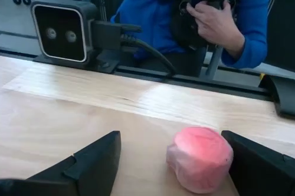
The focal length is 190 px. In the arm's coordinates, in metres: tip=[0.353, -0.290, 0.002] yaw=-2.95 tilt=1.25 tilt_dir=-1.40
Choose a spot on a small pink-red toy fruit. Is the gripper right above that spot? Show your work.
Small pink-red toy fruit: at (200, 159)
Going straight down, the gripper lands at: (170, 147)
Offset right in the image ≈ 0.008 m
Offset up in the image ≈ -0.025 m
Image right, in the arm's axes = (cos(yaw), sin(yaw)) = (cos(-2.95), sin(-2.95)) = (-0.982, -0.190)
Image up, in the arm's axes = (-sin(yaw), cos(yaw)) = (0.190, -0.982)
Move = offset right * image right + offset up * image up = 0.008 * (-0.982, -0.190) + (-0.025) * (0.190, -0.982) = (-0.013, 0.023) m
New position = tip + move = (0.353, -0.290) + (-0.013, 0.023) = (0.340, -0.267) m
Distance to move = sqrt((-0.013)^2 + 0.023^2) = 0.026 m
Lined up (within 0.02 m)? 0.026 >= 0.02, so no
